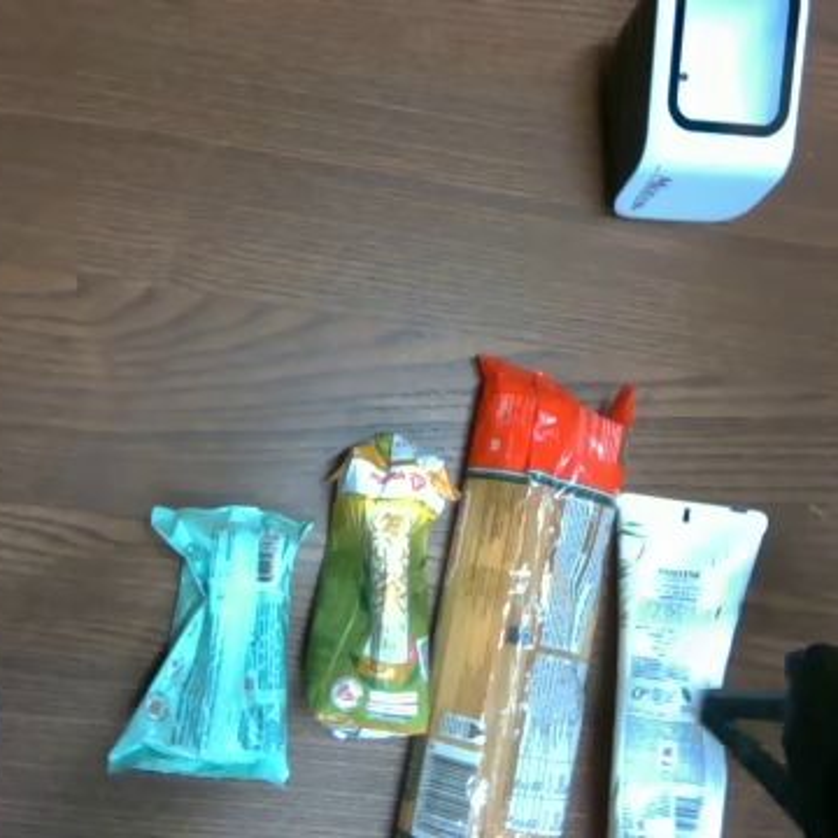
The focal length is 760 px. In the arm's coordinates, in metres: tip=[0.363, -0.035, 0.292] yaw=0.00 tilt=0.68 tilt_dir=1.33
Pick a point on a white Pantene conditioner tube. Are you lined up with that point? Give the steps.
White Pantene conditioner tube: pixel (687, 543)
Going straight down, the gripper lands at: (267, 608)
Gap right in the image: about 0.214 m
Gap up in the image: about 0.032 m
Image right, in the arm's axes = (cos(yaw), sin(yaw)) = (cos(0.00), sin(0.00)) = (1.000, 0.000)
Image up, in the arm's axes = (-sin(yaw), cos(yaw)) = (0.000, 1.000)
Move = gap right * image right + gap up * image up = 0.214 * (1.000, 0.000) + 0.032 * (0.000, 1.000) = (0.214, 0.032) m
Target = tip + move = (0.363, -0.035) + (0.214, 0.032) = (0.577, -0.003) m
Length of the move = sqrt(0.214^2 + 0.032^2) = 0.216 m
Lined up (within 0.02 m)? 0.216 >= 0.02, so no
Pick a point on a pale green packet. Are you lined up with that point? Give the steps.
Pale green packet: pixel (206, 729)
Going straight down, the gripper lands at: (267, 608)
Gap right in the image: about -0.026 m
Gap up in the image: about -0.054 m
Image right, in the arm's axes = (cos(yaw), sin(yaw)) = (cos(0.00), sin(0.00)) = (1.000, 0.000)
Image up, in the arm's axes = (-sin(yaw), cos(yaw)) = (0.000, 1.000)
Move = gap right * image right + gap up * image up = -0.026 * (1.000, 0.000) + (-0.054) * (0.000, 1.000) = (-0.026, -0.054) m
Target = tip + move = (0.363, -0.035) + (-0.026, -0.054) = (0.337, -0.089) m
Length of the move = sqrt((-0.026)^2 + (-0.054)^2) = 0.060 m
Lined up (within 0.02 m)? 0.060 >= 0.02, so no
